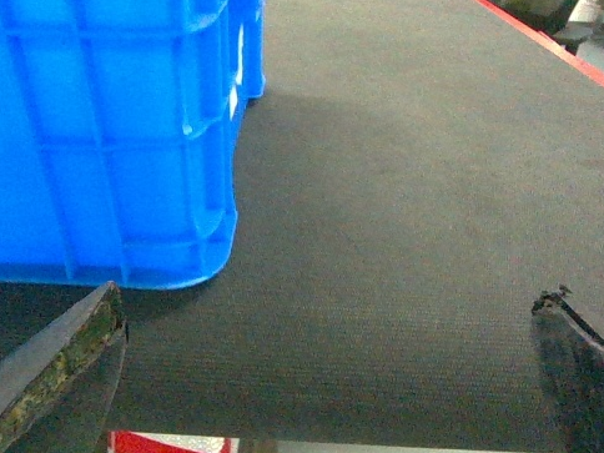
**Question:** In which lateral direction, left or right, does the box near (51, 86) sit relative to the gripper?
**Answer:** left

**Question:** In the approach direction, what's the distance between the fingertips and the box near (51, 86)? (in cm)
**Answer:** around 12.1 cm

